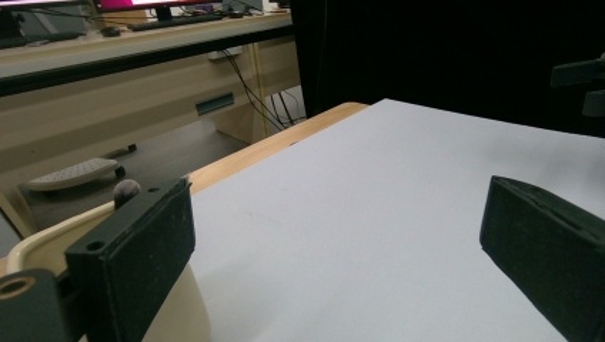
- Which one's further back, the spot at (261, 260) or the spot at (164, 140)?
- The spot at (164, 140)
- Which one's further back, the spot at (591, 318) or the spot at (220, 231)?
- The spot at (220, 231)
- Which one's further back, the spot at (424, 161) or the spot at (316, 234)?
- The spot at (424, 161)
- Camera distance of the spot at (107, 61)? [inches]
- Approximately 35.6 inches
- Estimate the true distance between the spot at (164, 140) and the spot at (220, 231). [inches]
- Approximately 78.5 inches
